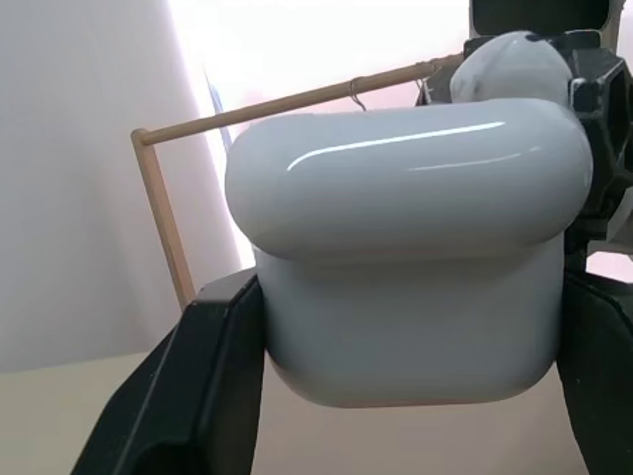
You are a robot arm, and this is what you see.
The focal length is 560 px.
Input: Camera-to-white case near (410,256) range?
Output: 7.9 centimeters.
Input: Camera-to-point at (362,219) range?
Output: 7.4 centimeters.
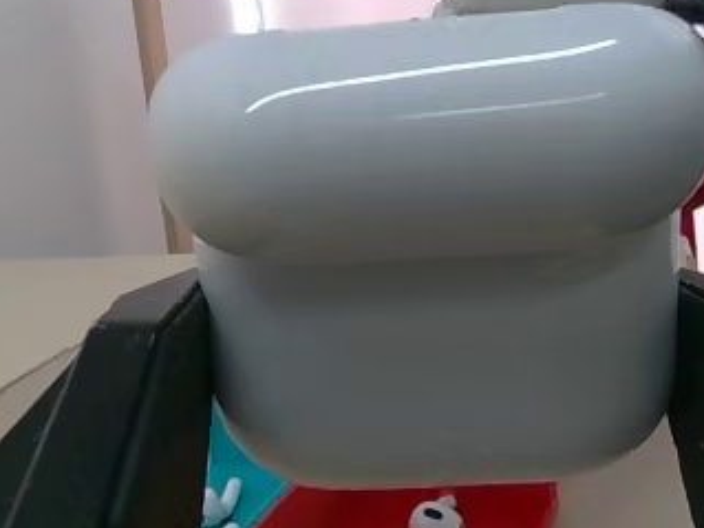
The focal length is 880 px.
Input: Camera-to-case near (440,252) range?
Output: 8.0 centimeters.
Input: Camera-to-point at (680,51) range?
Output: 7.5 centimeters.
